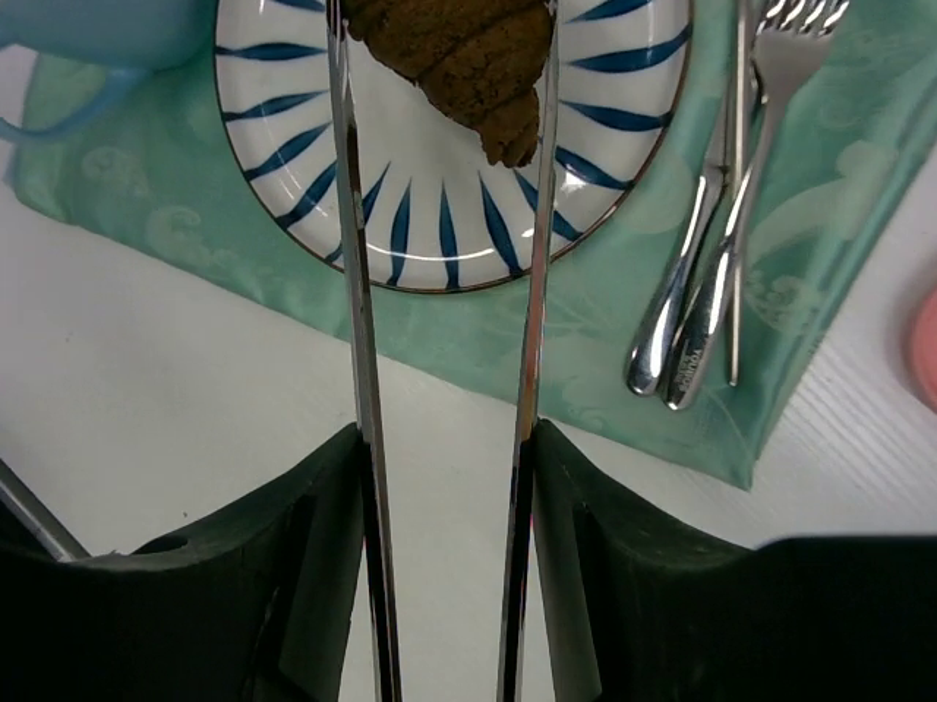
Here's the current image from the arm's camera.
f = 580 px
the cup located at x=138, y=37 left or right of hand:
Left
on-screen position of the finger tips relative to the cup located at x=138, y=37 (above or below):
Below
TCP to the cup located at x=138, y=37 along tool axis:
17.6 cm
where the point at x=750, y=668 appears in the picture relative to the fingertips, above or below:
Below
